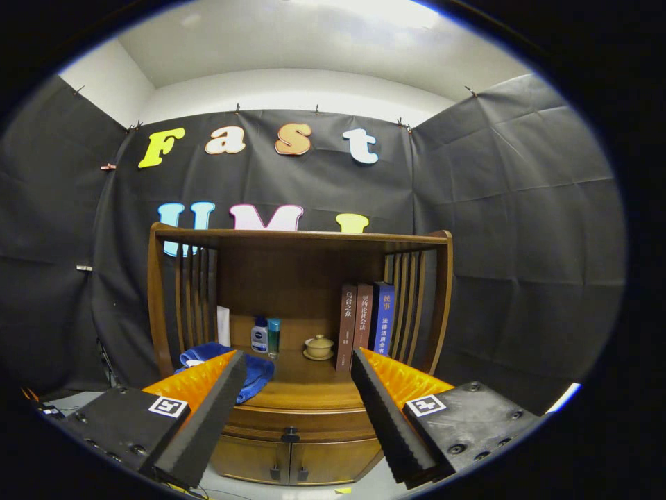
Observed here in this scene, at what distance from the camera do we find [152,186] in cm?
95.8

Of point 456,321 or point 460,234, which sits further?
point 460,234

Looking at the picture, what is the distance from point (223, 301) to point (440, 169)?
4.473ft

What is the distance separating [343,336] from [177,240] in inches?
18.76

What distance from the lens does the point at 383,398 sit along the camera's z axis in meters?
0.079

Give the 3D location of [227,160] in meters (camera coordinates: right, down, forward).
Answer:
(-0.579, -0.603, 1.105)

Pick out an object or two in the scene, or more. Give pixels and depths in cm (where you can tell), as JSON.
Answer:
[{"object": "countertop", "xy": [306, 382], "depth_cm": 45.7}, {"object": "blue cloth", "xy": [257, 369], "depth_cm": 42.5}, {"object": "small lidded pot", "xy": [319, 346], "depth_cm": 58.7}, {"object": "brown wooden cabinet", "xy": [295, 409], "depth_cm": 33.7}, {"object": "small dark knob", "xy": [289, 435]}]

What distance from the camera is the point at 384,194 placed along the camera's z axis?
1286mm

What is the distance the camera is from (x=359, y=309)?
1.809 feet

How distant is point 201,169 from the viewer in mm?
1057

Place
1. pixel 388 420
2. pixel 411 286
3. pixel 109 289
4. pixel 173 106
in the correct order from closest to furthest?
pixel 388 420, pixel 411 286, pixel 109 289, pixel 173 106

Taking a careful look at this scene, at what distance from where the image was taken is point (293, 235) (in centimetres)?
38.8

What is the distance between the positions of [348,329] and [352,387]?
17.3 centimetres

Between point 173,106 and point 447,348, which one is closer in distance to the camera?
point 447,348

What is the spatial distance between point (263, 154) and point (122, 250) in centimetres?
104.5

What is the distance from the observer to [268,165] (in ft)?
3.798

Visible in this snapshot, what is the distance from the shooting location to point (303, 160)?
47.83 inches

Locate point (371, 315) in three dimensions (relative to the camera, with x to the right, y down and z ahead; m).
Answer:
(0.107, 0.198, 0.580)
